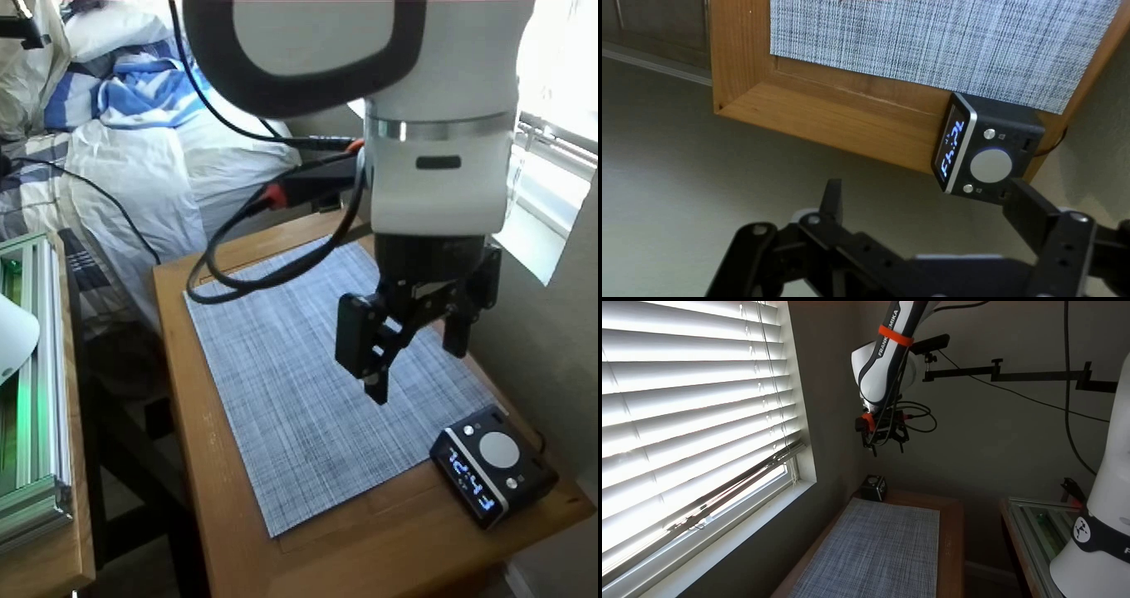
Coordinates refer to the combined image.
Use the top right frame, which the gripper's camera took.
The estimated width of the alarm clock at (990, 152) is 10 cm.
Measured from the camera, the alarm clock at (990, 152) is 29 cm away.
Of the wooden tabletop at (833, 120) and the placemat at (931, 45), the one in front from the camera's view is the placemat.
